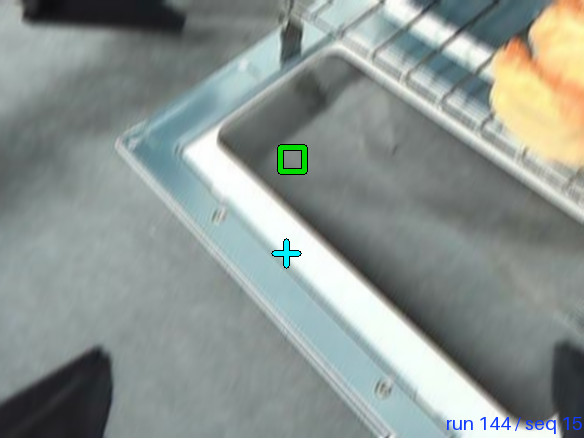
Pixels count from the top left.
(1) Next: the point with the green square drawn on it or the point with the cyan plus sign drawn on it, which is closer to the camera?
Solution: point with the cyan plus sign drawn on it
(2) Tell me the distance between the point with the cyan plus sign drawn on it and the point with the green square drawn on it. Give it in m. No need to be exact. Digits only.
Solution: 0.09
